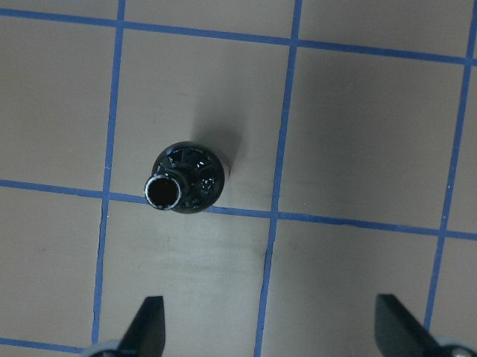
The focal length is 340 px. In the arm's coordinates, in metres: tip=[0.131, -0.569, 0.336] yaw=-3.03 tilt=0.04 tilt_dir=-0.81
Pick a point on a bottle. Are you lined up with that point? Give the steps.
Bottle: at (186, 182)
Where the gripper would land: (255, 203)
Error right in the image ≈ -0.055 m
Error up in the image ≈ 0.049 m
Image right, in the arm's axes = (cos(yaw), sin(yaw)) = (cos(-3.03), sin(-3.03)) = (-0.994, -0.111)
Image up, in the arm's axes = (-sin(yaw), cos(yaw)) = (0.111, -0.994)
Move = error right × image right + error up × image up = -0.055 × (-0.994, -0.111) + 0.049 × (0.111, -0.994) = (0.060, -0.043) m
Goal = tip + move = (0.131, -0.569) + (0.060, -0.043) = (0.191, -0.612) m
Length of the move = √(0.060² + (-0.043)²) = 0.074 m
Lined up (within 0.02 m)? 0.074 ≥ 0.02, so no
